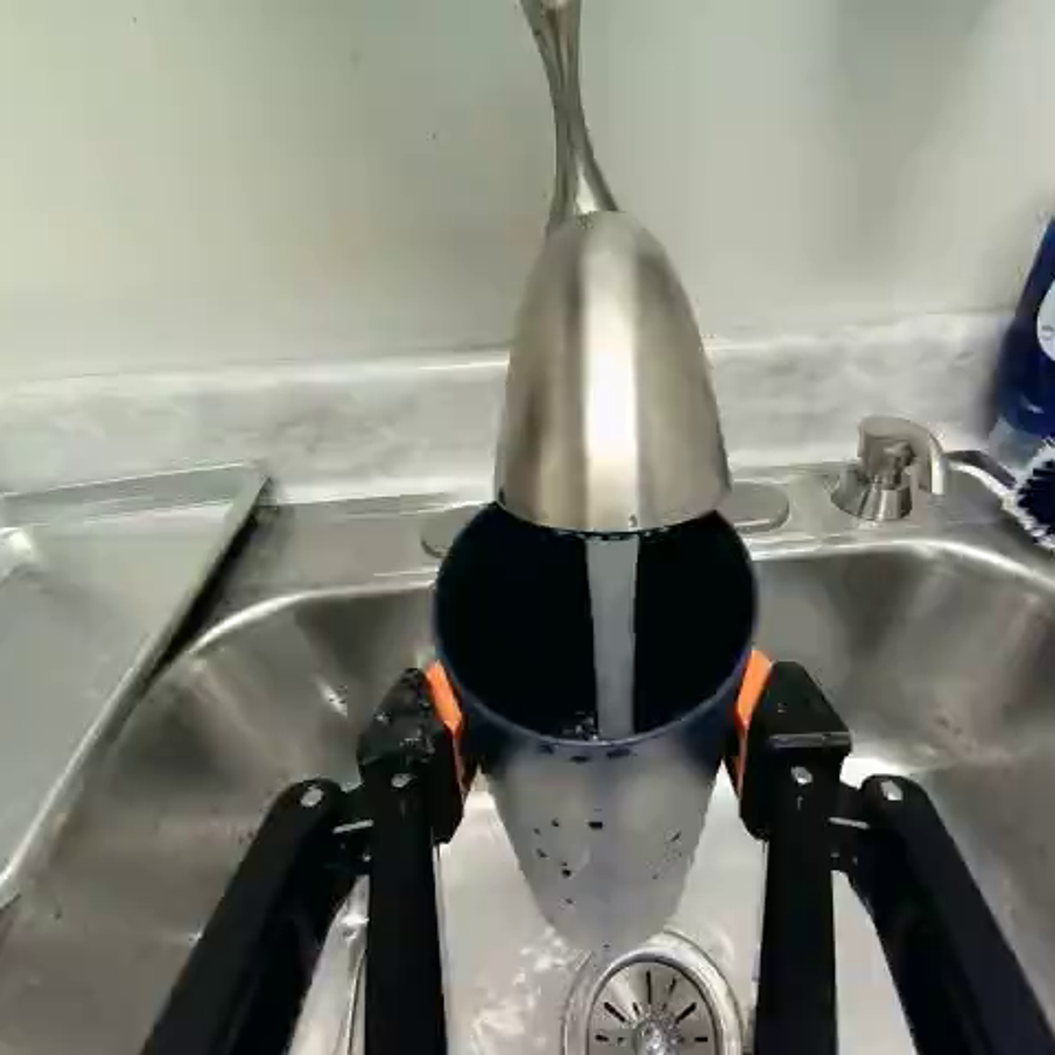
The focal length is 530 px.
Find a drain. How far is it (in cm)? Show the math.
Location: (660, 998)
Endpoints: (572, 993), (730, 993)
Span in the image = 730 - 572 = 158 px
Physical span ≈ 10.4 cm
Distance from the camera = focal length · physical span / span in the image = 530 · 10.4 / 158 = 34.9 cm
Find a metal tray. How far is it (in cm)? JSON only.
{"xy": [31, 614], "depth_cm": 34.0}
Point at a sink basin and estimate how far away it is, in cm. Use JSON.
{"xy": [983, 671], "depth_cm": 36.8}
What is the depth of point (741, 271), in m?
0.38
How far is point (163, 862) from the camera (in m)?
0.26
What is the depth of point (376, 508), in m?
0.41
